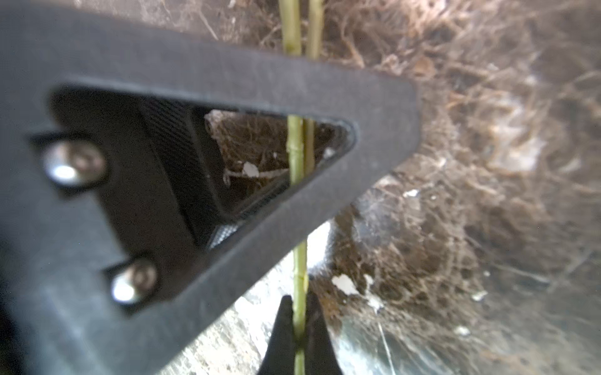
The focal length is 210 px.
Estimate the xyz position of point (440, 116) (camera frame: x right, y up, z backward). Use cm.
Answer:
(4.3, 2.0, -6.5)

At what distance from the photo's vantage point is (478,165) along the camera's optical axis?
0.204ft

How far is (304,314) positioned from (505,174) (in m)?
0.075

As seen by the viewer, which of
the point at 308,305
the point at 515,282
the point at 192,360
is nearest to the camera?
the point at 515,282

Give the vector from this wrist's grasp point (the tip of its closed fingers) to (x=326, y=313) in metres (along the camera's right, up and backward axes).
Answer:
(0.011, -0.003, 0.000)

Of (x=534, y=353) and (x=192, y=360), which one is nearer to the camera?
(x=534, y=353)

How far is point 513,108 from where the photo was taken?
0.057 meters

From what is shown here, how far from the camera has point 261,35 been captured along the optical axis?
0.286 feet

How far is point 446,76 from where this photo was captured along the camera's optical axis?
6.2 centimetres

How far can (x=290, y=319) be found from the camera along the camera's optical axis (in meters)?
0.077

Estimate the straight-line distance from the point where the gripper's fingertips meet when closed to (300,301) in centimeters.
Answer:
2.5

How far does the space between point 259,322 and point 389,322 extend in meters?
0.070

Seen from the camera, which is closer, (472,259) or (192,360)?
(472,259)

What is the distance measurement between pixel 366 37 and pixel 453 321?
0.312ft

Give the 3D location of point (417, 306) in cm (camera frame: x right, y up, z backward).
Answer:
(4.3, -4.1, -7.7)

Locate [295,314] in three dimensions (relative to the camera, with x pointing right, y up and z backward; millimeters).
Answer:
(-1, -43, -75)

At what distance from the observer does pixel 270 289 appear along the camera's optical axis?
0.108 metres

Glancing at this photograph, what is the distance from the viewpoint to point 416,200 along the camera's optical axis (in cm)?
7.1

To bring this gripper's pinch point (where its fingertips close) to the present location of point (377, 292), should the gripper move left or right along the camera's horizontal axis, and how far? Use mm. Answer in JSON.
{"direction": "right", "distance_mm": 30}

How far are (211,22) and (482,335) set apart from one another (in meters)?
0.157

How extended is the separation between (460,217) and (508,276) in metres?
0.020

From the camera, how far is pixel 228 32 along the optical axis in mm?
95

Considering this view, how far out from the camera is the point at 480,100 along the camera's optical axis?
6.0cm

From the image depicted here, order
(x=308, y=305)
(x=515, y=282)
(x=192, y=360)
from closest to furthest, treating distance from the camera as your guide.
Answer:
1. (x=515, y=282)
2. (x=308, y=305)
3. (x=192, y=360)

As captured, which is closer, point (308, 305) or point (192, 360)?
point (308, 305)

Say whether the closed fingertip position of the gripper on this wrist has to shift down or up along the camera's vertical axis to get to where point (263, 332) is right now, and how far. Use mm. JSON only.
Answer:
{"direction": "down", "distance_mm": 25}

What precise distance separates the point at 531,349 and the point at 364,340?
51mm
